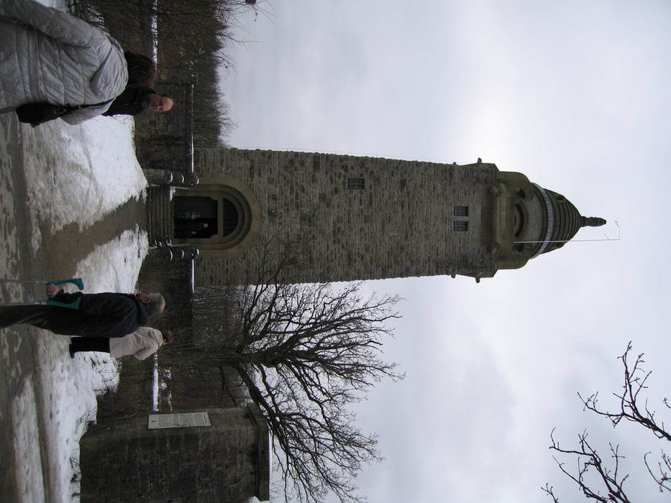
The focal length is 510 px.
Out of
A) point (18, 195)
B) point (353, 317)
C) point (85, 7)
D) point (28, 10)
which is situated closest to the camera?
point (28, 10)

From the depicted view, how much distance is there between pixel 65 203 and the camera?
6.84 m

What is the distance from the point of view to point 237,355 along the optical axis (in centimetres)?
1027

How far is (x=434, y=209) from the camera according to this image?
512 inches

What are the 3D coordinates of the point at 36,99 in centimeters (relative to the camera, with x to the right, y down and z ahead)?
(-215, -109, 369)

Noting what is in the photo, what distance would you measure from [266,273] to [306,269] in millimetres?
993

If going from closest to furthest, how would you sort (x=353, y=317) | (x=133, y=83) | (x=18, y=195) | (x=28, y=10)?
(x=28, y=10)
(x=133, y=83)
(x=18, y=195)
(x=353, y=317)

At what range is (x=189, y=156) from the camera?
11773mm

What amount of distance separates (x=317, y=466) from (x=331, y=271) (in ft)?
14.7

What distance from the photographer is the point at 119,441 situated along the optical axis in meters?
7.03

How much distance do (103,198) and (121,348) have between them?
126 inches

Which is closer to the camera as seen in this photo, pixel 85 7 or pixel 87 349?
pixel 87 349

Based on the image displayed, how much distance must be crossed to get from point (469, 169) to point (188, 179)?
7.03 meters

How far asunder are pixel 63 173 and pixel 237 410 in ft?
14.7

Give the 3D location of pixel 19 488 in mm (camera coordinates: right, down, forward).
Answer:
(-3114, 2339, 5059)

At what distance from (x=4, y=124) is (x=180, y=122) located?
7084 millimetres

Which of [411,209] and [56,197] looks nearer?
[56,197]

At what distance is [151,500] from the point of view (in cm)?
714

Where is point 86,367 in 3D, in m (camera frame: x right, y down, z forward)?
(-3.66, 1.71, 7.57)

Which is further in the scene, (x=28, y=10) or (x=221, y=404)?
(x=221, y=404)

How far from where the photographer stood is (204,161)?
1195 centimetres

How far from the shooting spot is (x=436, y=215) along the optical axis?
13.0 metres

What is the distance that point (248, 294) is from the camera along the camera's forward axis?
11695 mm
